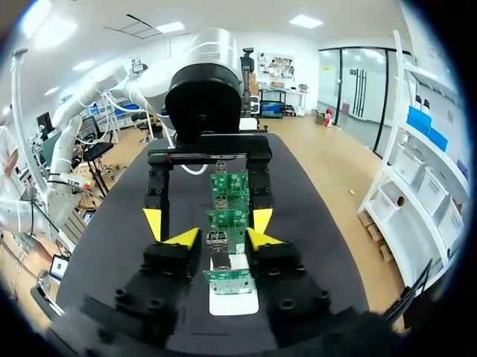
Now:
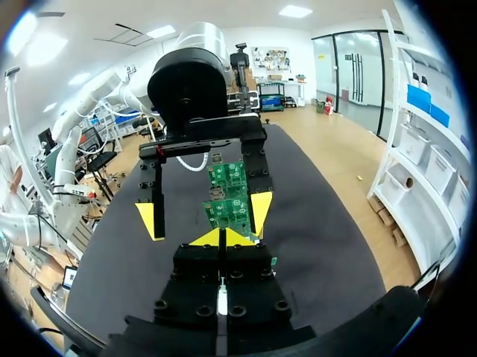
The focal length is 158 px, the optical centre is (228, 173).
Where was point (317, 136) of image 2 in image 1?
[314, 147]
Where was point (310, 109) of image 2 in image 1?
[309, 119]
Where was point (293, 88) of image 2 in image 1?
[294, 97]
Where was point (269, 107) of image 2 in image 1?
[268, 113]
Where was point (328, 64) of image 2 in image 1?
[332, 76]
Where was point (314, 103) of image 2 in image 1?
[313, 114]
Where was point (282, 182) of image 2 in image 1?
[278, 193]
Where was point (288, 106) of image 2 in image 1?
[287, 114]
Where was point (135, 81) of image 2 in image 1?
[144, 80]
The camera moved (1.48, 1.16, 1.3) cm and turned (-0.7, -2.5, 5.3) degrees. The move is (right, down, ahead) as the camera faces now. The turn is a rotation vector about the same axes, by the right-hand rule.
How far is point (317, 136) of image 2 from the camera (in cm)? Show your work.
Match in image 1: (314, 147)
Lens distortion: too large to triangulate
Depth ≈ 224.3 cm
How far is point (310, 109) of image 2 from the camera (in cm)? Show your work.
Match in image 1: (309, 119)
Lens distortion: too large to triangulate
Depth ≈ 355.2 cm
